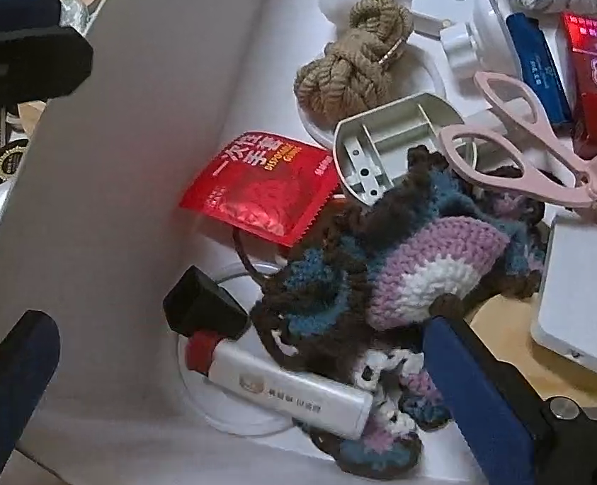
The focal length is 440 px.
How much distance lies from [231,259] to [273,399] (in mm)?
74

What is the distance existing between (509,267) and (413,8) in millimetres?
167

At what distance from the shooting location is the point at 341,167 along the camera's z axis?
19.5cm

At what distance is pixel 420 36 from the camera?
0.230 metres

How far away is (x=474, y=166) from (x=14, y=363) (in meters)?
0.175

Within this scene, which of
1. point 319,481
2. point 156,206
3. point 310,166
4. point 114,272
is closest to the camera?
point 319,481

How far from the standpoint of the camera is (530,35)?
0.685 ft

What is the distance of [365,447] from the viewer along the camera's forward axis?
0.536 ft

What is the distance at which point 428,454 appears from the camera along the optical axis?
0.171 m

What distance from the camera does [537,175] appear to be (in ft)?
0.541

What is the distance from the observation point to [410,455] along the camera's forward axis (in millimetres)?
159

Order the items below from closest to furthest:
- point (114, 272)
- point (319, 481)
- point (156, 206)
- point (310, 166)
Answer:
point (319, 481) → point (114, 272) → point (156, 206) → point (310, 166)

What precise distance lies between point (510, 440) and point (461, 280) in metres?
0.075

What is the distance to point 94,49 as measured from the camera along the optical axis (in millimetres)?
135

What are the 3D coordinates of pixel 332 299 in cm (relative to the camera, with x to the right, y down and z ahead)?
(1.3, 2.1, 16.0)

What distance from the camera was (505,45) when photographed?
7.01 inches

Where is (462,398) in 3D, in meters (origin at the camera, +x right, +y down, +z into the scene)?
(0.040, 0.038, 0.096)

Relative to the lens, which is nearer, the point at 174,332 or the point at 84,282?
the point at 84,282

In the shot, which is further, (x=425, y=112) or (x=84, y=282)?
(x=425, y=112)

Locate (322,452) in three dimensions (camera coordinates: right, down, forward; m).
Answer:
(0.013, 0.094, 0.179)

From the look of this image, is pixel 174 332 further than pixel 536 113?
Yes

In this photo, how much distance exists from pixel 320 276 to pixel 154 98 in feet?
0.341

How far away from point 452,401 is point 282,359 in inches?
3.25
